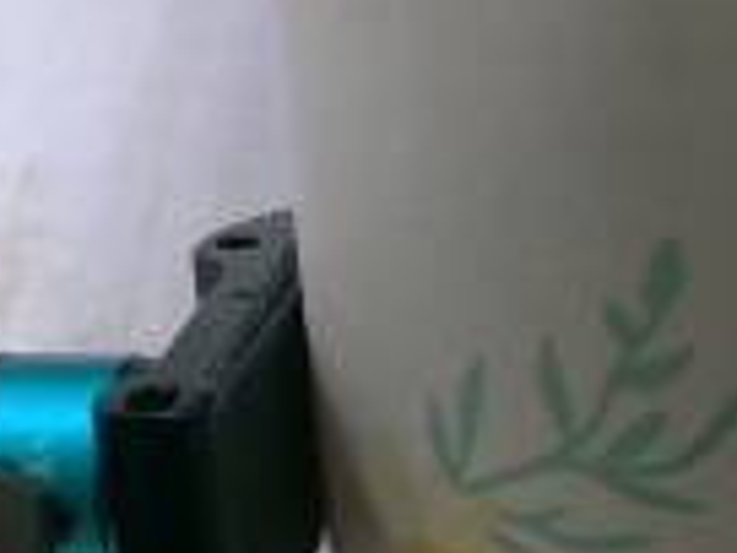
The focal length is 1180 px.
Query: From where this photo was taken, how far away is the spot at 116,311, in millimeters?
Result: 194 mm
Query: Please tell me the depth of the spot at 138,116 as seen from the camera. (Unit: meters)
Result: 0.212 m
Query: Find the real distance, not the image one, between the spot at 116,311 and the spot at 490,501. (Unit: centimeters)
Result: 12.8 cm
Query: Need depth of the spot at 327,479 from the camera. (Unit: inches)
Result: 3.6 in
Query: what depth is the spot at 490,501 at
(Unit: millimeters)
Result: 75 mm
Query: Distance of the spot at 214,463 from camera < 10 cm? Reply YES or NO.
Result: YES
